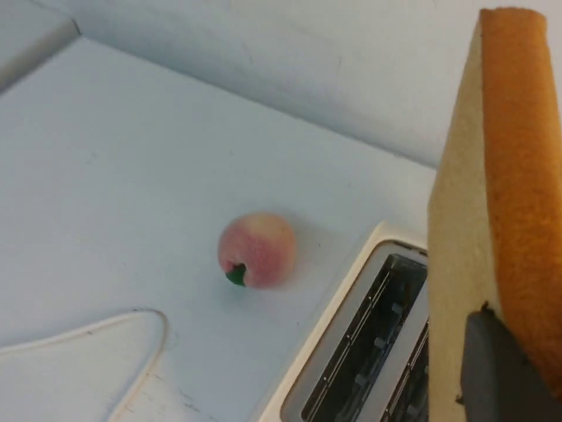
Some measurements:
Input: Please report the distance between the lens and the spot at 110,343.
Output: About 536 millimetres
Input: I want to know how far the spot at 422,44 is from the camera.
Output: About 550 millimetres
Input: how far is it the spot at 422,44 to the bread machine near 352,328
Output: About 347 millimetres
